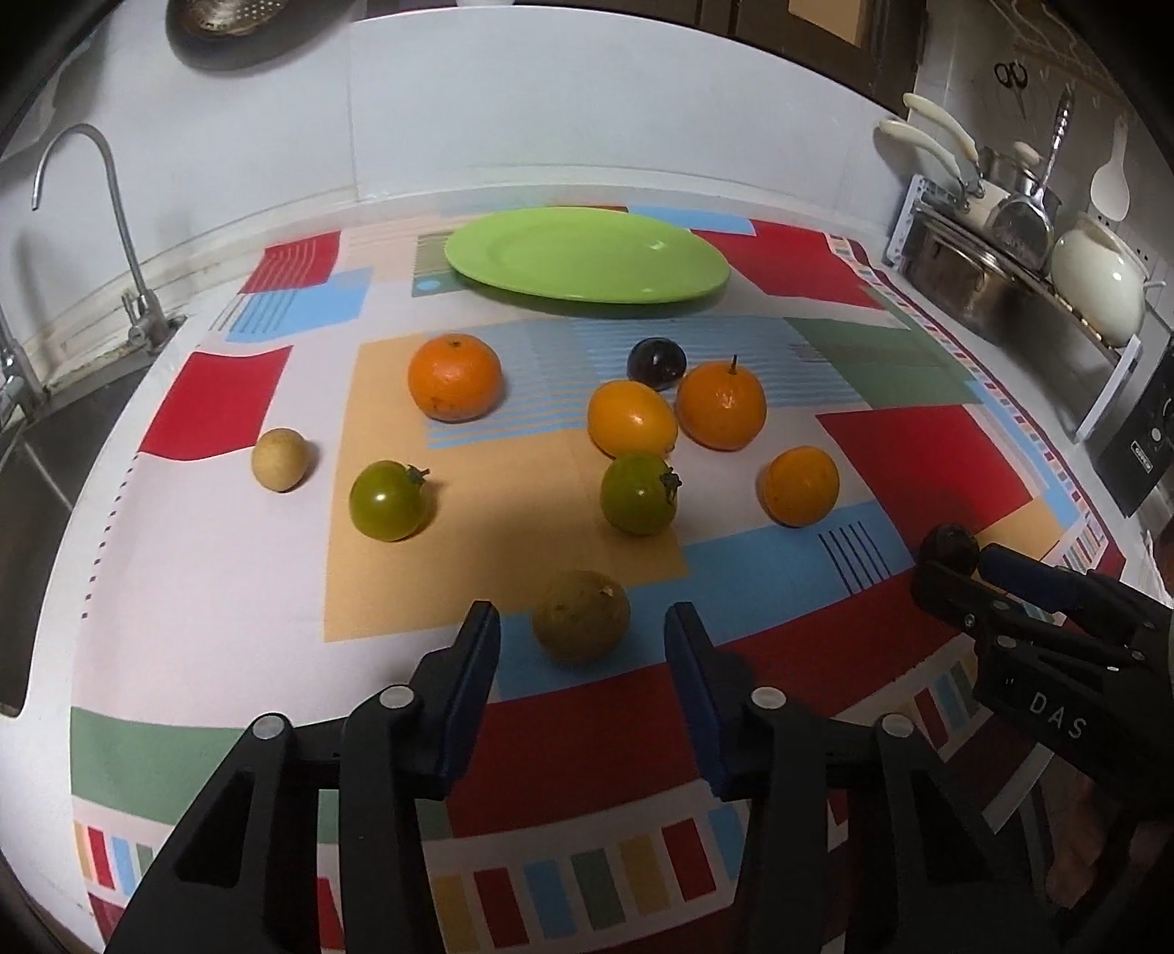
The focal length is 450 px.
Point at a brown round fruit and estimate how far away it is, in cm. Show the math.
Position in the image: (580, 617)
Edge pixels: (555, 661), (605, 575)
Apparent size = sqrt((605 - 555)^2 + (661 - 575)^2) = 99 px
Actual size: about 2.8 cm
Depth = focal length * actual size / apparent size = 450 * 2.8 / 99 = 12.7 cm
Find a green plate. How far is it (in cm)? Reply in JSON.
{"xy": [605, 256], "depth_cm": 32.5}
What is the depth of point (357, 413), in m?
0.19
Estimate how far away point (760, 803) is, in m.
0.05
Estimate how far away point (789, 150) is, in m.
0.38
